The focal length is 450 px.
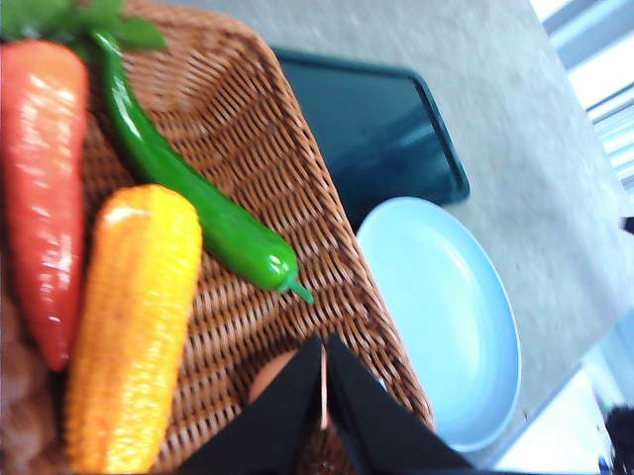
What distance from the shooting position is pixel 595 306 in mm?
614

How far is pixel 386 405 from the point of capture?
86 millimetres

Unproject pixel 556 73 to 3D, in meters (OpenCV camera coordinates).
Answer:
(0.441, -0.318, 0.882)

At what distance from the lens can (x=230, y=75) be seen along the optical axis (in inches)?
11.56

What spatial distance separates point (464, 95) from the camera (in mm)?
593

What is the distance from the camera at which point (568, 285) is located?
0.583 m

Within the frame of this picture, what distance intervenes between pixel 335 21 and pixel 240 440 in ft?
1.541

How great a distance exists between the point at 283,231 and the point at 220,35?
126mm

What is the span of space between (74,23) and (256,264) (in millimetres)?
146

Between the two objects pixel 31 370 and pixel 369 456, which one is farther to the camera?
pixel 31 370

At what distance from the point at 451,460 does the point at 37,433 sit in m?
0.166

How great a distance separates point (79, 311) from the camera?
200mm

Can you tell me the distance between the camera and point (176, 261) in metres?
0.207

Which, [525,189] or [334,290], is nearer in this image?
[334,290]

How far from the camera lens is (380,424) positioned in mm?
79

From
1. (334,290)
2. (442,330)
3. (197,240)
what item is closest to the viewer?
(197,240)

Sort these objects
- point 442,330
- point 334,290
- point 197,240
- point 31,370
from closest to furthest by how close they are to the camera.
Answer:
1. point 31,370
2. point 197,240
3. point 334,290
4. point 442,330

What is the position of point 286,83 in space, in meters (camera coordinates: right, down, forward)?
(-0.028, -0.099, 0.290)

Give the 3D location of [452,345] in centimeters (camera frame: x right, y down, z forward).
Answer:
(10.8, 9.6, 39.8)

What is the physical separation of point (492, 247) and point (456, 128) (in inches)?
6.08

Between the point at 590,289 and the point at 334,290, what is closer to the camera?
the point at 334,290

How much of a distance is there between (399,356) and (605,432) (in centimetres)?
38.5

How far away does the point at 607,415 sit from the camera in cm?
51.9
